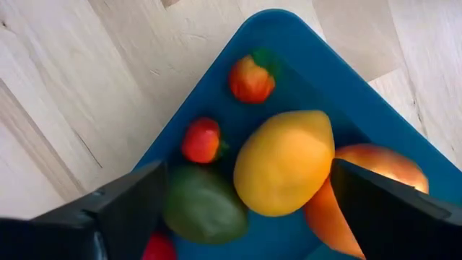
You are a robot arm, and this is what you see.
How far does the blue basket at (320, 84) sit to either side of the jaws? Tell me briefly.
5.3 cm to the right.
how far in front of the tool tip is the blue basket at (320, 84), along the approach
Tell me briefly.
Approx. 6.8 cm.
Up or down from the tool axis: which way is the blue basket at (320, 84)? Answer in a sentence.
It's up in the gripper's frame.
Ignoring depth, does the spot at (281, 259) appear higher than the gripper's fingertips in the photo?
No.
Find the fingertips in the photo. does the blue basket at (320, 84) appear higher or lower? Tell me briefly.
The blue basket at (320, 84) is higher in the photo.
